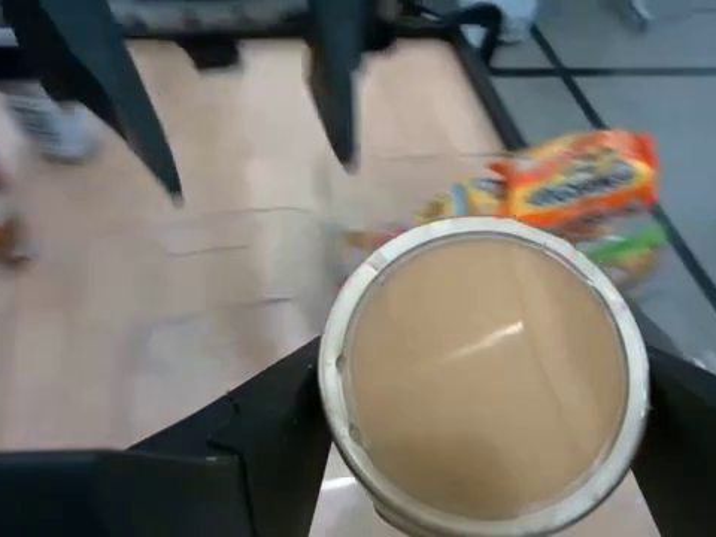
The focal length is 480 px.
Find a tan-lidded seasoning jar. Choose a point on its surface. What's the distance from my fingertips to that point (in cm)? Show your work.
Where the fingertips would meet: at (470, 353), depth ≈ 10.9 cm
Tan-lidded seasoning jar: at (482, 372), depth ≈ 8.8 cm
Forward = object depth - fingertip depth = 8.8 - 10.9 = -2.1 cm
Right of the fingertips ≈ 0.0 cm
Down from the fingertips ≈ 0.0 cm
Distance = √(forward² + right² + down²) = √((-2.1)² + 0.0² + 0.0²) = 2.1 cm
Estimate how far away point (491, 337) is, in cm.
9.0
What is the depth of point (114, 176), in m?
0.467
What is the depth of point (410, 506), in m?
0.078
